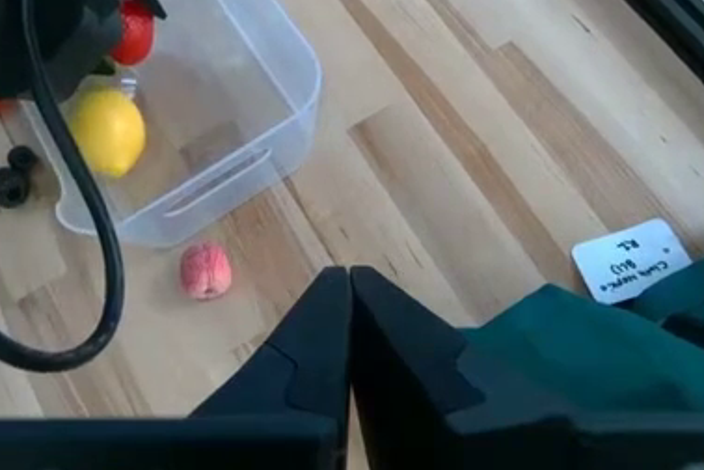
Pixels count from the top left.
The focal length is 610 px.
width across the pink fruit at (207, 271) (inches):
1.1
true distance the dark berry at (23, 181) to the pink fruit at (207, 271) (inches):
5.1
